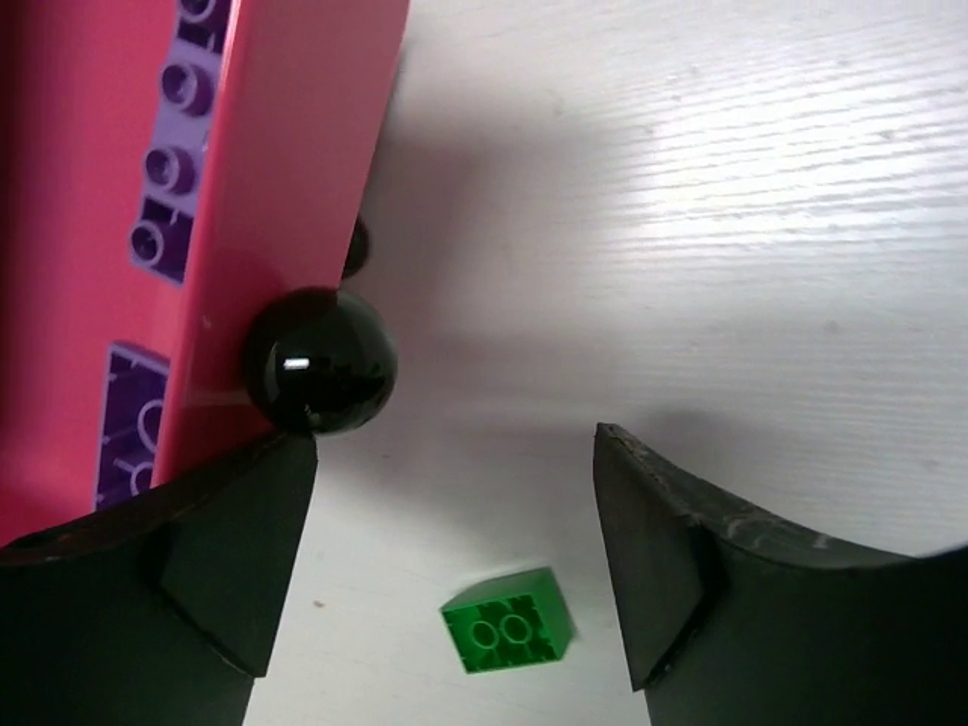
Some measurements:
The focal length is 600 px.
whats the distance gripper tips -> the round black knob at x=318, y=351
Answer: About 1.7 inches
What is the current distance between the fingertips and the dark green lego at x=508, y=620?
Answer: About 5.3 inches
